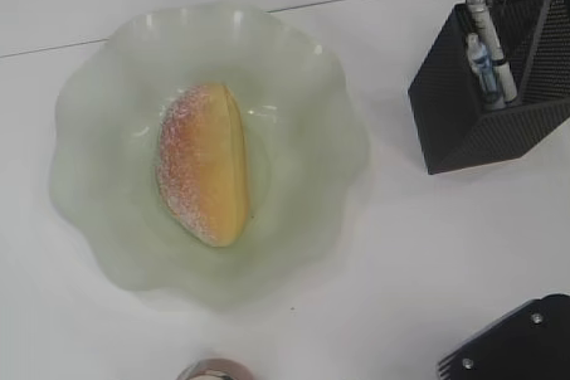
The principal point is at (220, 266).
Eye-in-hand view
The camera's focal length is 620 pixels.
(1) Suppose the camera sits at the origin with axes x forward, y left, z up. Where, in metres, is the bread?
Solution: (0.412, 0.012, 0.069)
